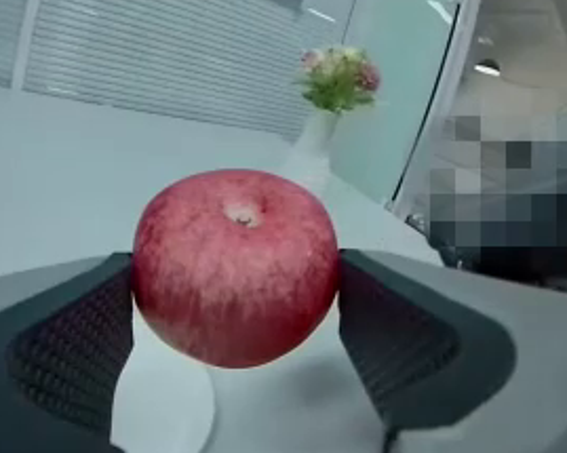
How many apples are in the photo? There is one apple.
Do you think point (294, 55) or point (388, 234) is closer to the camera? Point (388, 234).
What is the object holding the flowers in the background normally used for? It is a vase, normally used for holding and displaying flowers.
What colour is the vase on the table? The vase is white.
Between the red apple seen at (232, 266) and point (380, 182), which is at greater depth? Point (380, 182).
